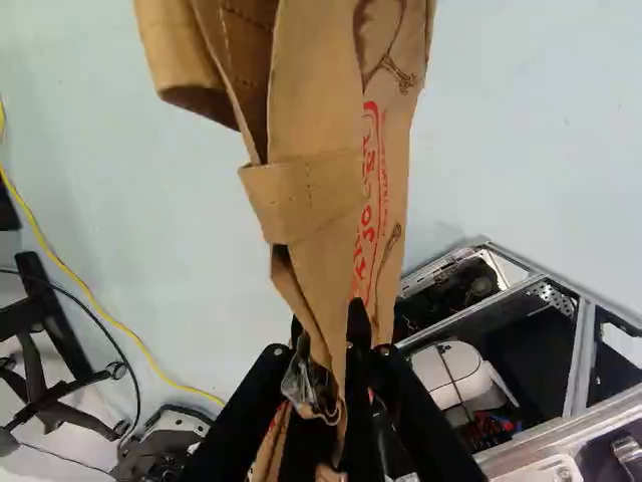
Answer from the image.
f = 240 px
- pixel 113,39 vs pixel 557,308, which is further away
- Pixel 113,39
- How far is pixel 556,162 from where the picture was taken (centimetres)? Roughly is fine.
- 66 centimeters
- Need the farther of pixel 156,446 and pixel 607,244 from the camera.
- Pixel 156,446
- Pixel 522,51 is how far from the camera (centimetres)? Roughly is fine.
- 58 centimeters
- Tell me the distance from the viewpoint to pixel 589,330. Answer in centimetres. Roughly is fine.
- 32 centimeters
